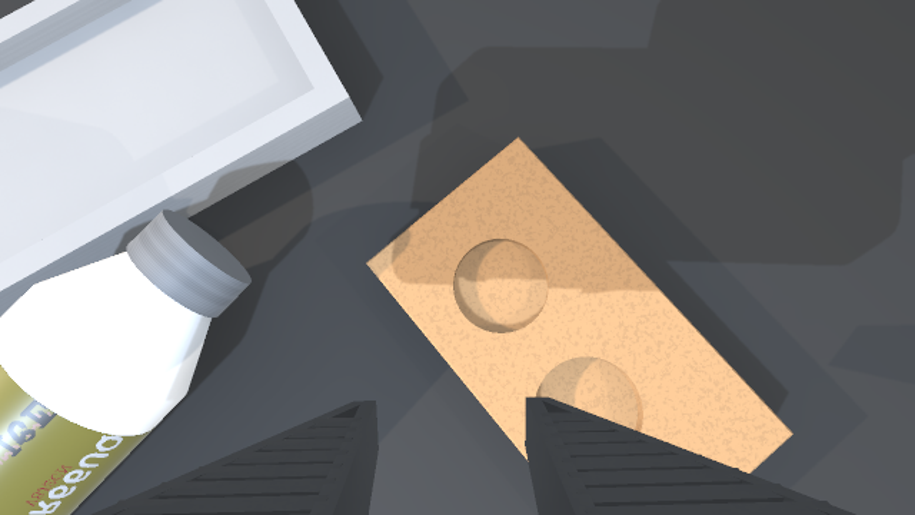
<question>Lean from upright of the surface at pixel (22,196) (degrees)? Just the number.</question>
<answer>90</answer>
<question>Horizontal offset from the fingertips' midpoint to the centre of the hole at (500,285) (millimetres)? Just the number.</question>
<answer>35</answer>
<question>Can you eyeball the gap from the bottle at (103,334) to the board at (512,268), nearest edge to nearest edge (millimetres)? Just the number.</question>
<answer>33</answer>
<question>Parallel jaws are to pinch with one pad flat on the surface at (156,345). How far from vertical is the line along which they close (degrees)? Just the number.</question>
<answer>57</answer>
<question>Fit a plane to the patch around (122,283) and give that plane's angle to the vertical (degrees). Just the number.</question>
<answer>64</answer>
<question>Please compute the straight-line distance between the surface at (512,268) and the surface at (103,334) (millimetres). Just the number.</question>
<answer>106</answer>
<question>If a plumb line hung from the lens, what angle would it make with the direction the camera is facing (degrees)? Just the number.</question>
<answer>10</answer>
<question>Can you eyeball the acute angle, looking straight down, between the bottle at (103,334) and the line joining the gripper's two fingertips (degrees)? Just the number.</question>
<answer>46</answer>
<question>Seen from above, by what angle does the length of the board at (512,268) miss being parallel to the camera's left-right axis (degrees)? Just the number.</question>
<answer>50</answer>
